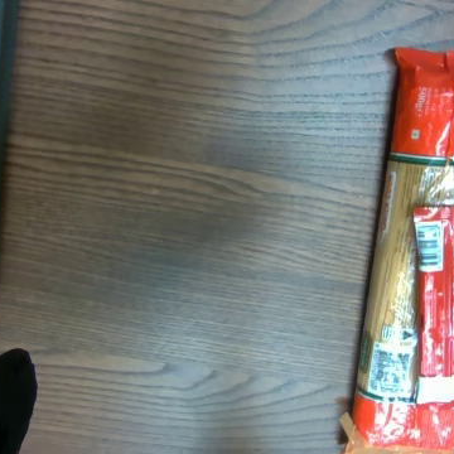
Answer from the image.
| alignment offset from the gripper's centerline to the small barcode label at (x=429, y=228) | Right by 11.6cm; down by 4.1cm |
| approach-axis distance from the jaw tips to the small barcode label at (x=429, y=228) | 16.1cm |
